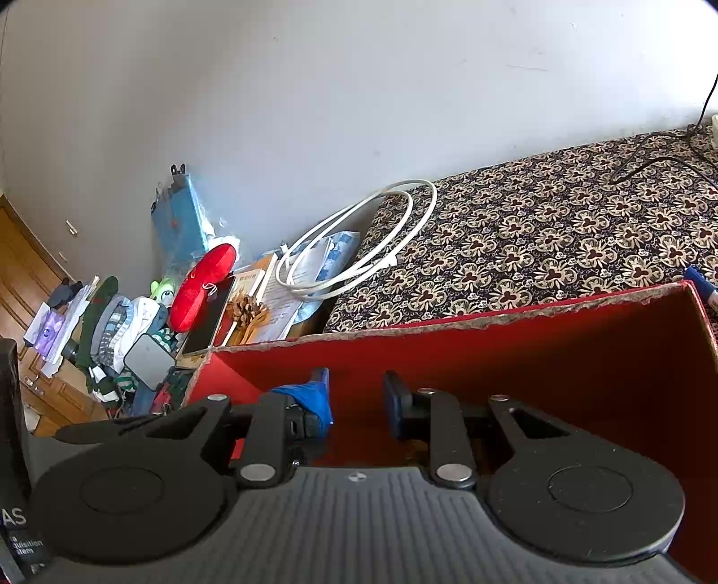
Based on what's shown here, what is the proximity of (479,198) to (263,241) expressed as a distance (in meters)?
0.521

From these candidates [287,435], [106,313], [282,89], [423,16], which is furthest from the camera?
[106,313]

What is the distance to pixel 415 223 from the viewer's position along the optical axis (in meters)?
0.440

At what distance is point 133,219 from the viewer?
882 mm

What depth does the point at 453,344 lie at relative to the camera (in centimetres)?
14.9

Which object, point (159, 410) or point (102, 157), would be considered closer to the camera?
point (159, 410)

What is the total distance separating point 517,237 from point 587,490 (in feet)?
1.091

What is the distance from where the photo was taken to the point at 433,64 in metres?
0.384

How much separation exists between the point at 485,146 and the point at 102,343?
2.611ft

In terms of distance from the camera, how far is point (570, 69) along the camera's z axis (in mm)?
309

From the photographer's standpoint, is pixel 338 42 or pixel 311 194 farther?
pixel 311 194

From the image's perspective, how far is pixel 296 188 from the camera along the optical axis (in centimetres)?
63.0

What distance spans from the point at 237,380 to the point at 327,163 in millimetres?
440

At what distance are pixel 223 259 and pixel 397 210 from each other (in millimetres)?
339

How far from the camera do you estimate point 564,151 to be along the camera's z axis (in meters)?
0.388

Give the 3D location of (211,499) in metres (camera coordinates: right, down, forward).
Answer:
(-0.025, 0.035, 0.045)

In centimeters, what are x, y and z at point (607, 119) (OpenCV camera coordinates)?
(36.0, -25.0, 33.3)

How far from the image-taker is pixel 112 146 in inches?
26.77

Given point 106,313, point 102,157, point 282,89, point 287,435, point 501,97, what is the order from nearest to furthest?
point 287,435 → point 501,97 → point 282,89 → point 106,313 → point 102,157

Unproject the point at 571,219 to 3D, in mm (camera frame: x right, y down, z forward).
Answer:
(230, -80, 304)

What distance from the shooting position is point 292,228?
71.3cm

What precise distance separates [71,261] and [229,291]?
170.9 cm

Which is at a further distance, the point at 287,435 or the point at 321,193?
the point at 321,193
